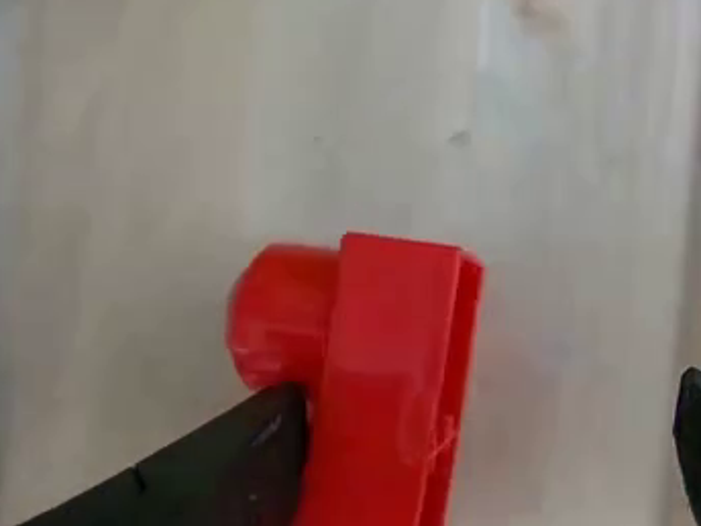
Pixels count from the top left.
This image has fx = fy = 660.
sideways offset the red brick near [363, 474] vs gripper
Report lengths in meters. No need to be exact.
Left by 0.02 m.

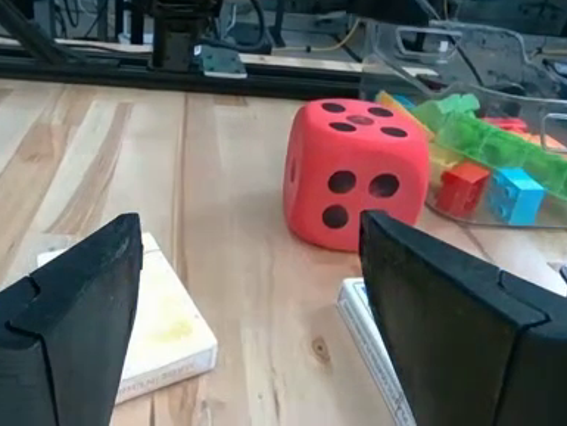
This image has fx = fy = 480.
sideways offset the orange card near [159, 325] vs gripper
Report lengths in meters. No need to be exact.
Left by 0.04 m.

